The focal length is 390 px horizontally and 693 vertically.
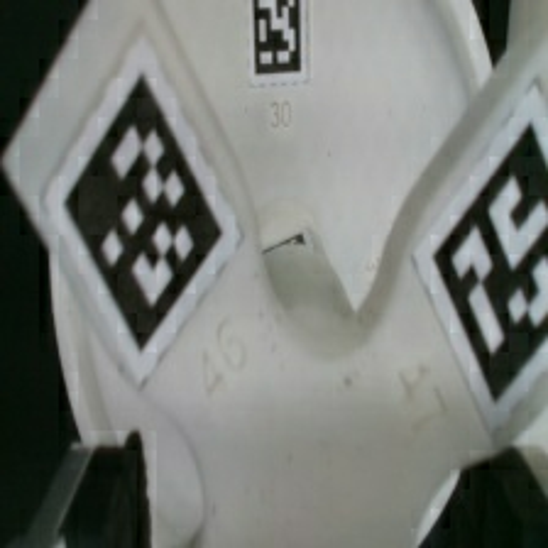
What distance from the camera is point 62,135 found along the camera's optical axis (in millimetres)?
65

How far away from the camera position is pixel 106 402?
0.185 meters

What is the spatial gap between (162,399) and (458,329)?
0.173ft

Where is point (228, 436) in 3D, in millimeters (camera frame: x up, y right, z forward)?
(-17, -9, 70)

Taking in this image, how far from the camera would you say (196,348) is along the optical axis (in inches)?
2.70

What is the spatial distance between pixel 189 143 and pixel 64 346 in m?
0.134

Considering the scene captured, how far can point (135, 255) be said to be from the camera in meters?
0.067

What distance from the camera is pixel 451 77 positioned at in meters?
0.171

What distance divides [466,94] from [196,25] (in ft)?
0.387

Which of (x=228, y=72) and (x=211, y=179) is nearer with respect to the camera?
(x=211, y=179)

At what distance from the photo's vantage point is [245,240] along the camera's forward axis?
0.066 metres

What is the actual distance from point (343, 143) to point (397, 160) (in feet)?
0.082

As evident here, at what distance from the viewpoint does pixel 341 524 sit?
0.072 meters

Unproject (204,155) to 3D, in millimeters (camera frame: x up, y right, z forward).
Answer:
(11, -12, 64)

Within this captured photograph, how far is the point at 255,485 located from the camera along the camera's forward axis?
7.1 cm

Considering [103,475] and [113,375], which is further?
[113,375]

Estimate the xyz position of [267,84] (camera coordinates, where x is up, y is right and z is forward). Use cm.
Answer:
(4.6, -0.4, 16.9)

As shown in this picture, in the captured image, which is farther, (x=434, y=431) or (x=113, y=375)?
(x=113, y=375)

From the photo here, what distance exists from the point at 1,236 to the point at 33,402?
0.048 m

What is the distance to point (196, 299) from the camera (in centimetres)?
6.8

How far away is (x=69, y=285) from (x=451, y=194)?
2.60 inches
